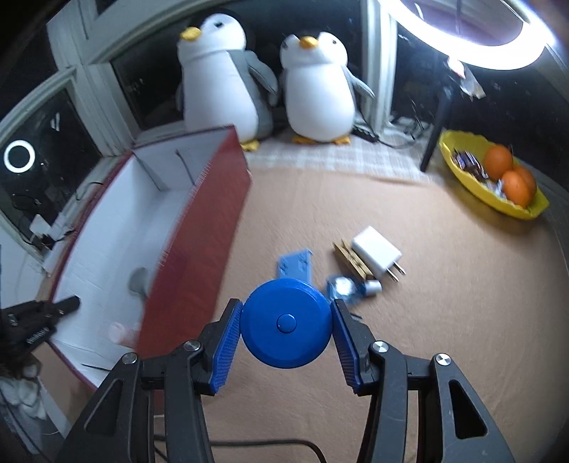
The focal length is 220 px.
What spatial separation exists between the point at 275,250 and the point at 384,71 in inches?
14.25

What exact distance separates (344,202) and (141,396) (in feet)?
0.936

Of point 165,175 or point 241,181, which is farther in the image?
point 165,175

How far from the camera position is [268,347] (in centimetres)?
10.3

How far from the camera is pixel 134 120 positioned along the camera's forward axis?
1.534 feet

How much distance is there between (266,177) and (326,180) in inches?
3.59

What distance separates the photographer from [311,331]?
0.103m

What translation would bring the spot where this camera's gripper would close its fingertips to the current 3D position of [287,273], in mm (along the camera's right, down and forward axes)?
(1, -10, 95)

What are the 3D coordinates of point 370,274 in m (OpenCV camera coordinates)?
(0.081, 0.026, 0.198)

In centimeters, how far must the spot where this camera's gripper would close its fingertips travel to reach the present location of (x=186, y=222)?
10.5

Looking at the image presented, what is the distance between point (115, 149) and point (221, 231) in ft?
1.964

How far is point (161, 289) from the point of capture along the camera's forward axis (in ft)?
0.452

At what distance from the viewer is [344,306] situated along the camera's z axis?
0.108 meters

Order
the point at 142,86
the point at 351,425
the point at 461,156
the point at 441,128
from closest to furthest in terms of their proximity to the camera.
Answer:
the point at 351,425, the point at 441,128, the point at 461,156, the point at 142,86

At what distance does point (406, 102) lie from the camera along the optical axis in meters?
0.320

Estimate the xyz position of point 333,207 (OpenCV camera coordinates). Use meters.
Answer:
(0.062, -0.051, 0.277)

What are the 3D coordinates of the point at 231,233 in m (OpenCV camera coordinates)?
(-0.065, -0.016, 0.259)

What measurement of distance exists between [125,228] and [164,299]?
0.219 metres

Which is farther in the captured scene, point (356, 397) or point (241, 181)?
point (241, 181)

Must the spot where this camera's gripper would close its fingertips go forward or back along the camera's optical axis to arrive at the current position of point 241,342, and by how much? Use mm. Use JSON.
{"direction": "forward", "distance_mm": 71}

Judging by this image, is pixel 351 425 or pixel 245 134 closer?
pixel 351 425

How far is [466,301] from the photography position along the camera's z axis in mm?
185

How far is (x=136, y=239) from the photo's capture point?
0.947 feet

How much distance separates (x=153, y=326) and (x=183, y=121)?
1.825 feet

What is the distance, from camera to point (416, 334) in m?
0.180

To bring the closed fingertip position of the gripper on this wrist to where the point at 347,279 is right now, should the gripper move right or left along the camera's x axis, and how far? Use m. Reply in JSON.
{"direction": "right", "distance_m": 0.059}

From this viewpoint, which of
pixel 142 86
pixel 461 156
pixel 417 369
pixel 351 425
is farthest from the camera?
pixel 142 86
